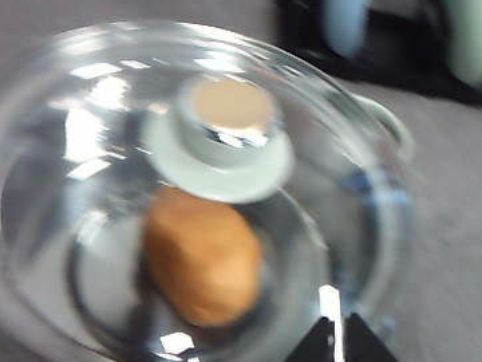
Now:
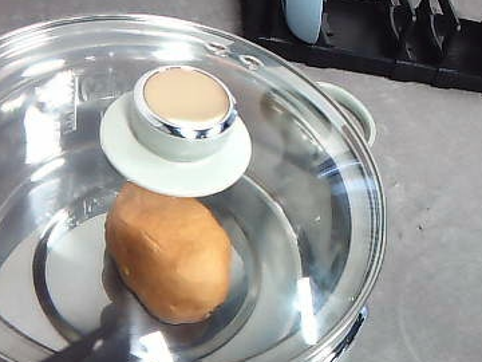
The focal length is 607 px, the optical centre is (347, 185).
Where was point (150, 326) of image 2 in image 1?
[177, 328]
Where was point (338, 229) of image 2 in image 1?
[366, 241]
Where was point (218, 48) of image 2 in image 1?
[262, 60]
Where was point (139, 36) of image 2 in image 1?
[187, 46]
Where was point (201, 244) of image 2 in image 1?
[232, 250]
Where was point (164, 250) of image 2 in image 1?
[196, 253]
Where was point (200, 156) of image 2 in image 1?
[241, 163]
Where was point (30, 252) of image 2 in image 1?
[63, 250]
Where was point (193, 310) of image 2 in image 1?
[221, 313]
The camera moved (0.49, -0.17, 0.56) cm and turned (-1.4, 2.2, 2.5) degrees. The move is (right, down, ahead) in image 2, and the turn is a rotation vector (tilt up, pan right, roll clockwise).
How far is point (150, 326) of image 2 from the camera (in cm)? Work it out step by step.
In image 1: (177, 328)
Lens distortion: small
Without the rotation = (177, 328) rotated by (1.4, -2.2, -2.5) degrees = (159, 322)
Disparity in x = 159 - 150 = 9 px, too small to triangulate
Depth ≈ 38.0 cm
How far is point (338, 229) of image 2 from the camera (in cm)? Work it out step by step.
In image 1: (366, 241)
Lens distortion: small
Without the rotation = (366, 241) rotated by (1.4, -2.2, -2.5) degrees = (345, 226)
Disparity in x = 345 - 338 = 7 px, too small to triangulate
Depth ≈ 37.8 cm
